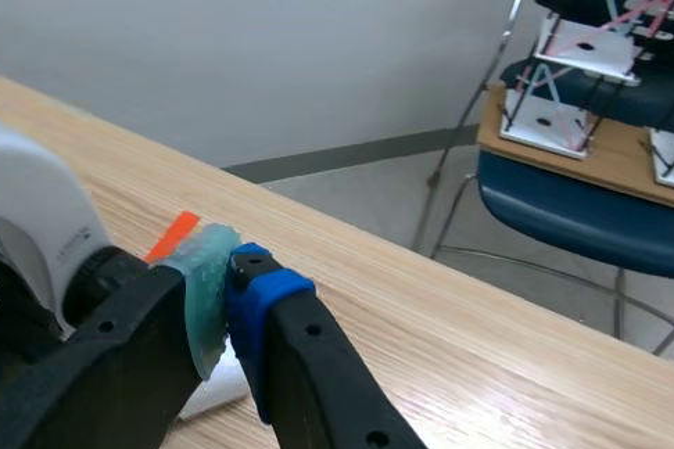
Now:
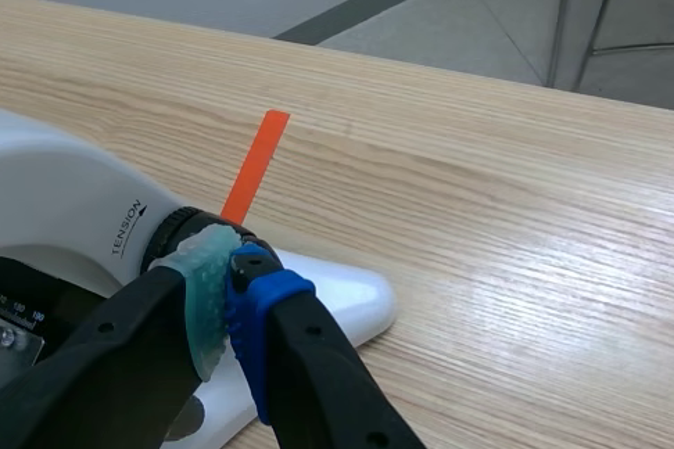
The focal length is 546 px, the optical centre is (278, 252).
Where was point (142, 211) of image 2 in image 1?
[87, 235]
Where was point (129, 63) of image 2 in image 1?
[74, 147]
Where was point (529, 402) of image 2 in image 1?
out of view
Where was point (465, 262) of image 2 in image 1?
hidden
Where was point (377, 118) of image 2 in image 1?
[268, 236]
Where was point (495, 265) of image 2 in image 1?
hidden
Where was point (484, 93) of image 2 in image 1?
[350, 236]
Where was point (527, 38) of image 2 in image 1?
[397, 228]
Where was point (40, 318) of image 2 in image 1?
out of view
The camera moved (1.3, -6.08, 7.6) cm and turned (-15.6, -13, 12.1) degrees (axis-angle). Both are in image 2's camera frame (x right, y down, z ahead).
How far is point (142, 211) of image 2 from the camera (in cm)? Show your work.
Match in image 1: (87, 235)
Lens distortion: small
Without the rotation = (87, 235) rotated by (15.6, 13, -12.1) degrees = (198, 114)
Shift in y = 114 - 211 = -97 px
Pixels from centre = 114 - 252 = -138 px
Depth = (focal length * move down - pixels from centre * move ahead) / shift = (546 * (-6.08) - (-138) * 7.6) / (-97) = (-3319.68 - (-1048.8)) / (-97) = -2270.88 / (-97) = 23.4 cm
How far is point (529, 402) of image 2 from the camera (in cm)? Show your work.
Match in image 1: out of view, so can't triangulate
Depth ≈ 32.4 cm
